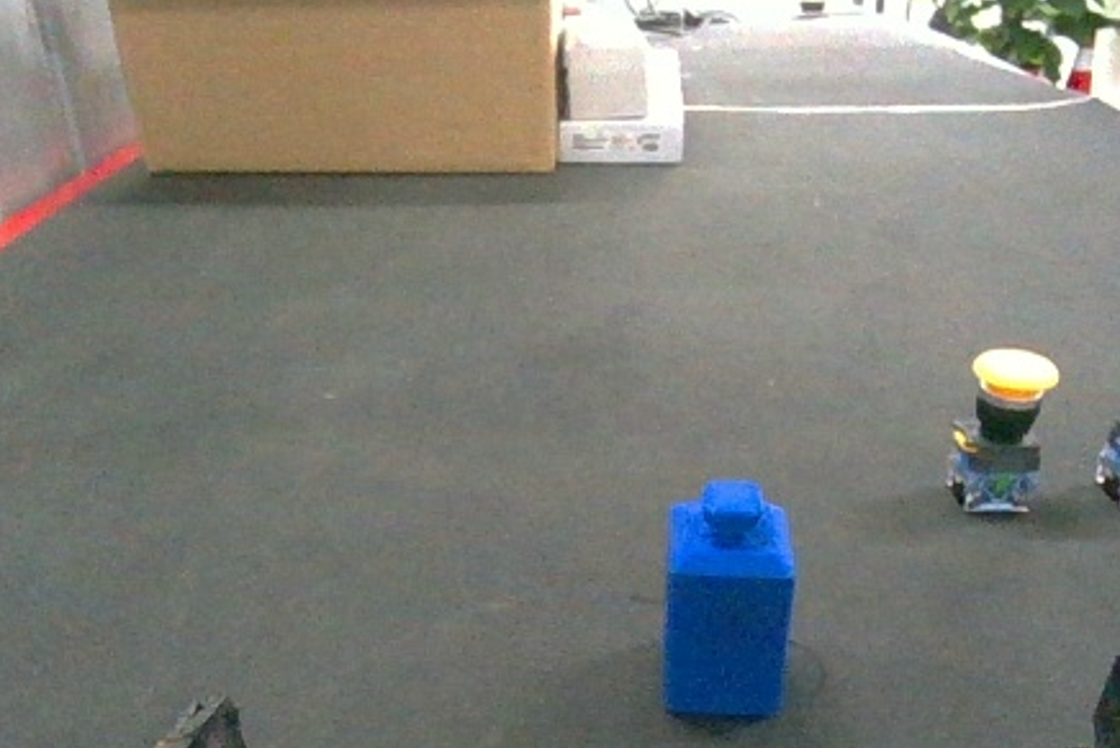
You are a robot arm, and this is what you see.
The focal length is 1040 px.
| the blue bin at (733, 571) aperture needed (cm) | 4.5 |
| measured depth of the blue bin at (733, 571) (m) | 0.375 |
